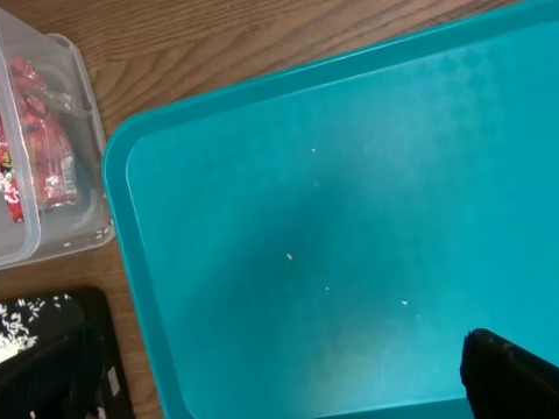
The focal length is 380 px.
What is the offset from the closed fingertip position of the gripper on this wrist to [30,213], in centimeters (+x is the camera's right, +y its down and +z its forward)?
(-15.5, -3.2, 14.0)

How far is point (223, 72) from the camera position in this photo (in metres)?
0.317

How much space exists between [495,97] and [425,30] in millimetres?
73

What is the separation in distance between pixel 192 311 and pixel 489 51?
1.037ft

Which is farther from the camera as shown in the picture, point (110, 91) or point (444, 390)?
point (110, 91)

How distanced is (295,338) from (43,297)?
237mm

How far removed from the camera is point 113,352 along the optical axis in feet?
1.114

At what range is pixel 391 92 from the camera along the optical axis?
0.961 ft

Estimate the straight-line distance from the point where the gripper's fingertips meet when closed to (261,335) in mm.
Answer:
239

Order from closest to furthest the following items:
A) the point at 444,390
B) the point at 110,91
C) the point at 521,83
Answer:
the point at 521,83
the point at 444,390
the point at 110,91

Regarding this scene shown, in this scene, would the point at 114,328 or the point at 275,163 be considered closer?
the point at 275,163

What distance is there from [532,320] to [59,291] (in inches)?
15.83

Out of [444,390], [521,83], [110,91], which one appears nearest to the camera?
[521,83]

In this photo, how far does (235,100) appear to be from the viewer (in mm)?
307

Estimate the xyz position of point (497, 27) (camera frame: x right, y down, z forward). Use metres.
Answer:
(0.160, -0.134, 0.273)

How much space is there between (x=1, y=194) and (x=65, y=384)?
349 mm

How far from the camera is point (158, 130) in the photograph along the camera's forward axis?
0.324 metres

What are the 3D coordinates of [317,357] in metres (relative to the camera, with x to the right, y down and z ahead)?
(0.032, 0.124, 0.315)

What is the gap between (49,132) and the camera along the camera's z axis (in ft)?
0.911

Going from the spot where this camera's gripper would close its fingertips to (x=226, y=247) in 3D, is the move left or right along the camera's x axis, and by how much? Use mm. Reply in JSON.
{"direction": "left", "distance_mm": 45}

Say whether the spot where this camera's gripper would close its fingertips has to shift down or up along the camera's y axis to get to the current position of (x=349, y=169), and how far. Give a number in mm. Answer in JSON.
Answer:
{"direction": "up", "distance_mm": 66}

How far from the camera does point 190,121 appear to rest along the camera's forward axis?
1.048 feet

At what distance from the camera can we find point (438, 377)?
30.1 centimetres

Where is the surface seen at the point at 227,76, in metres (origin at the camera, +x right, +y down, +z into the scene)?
(-0.043, -0.111, 0.316)

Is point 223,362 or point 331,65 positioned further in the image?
point 223,362

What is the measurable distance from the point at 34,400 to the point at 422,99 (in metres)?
0.294

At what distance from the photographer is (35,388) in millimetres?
71
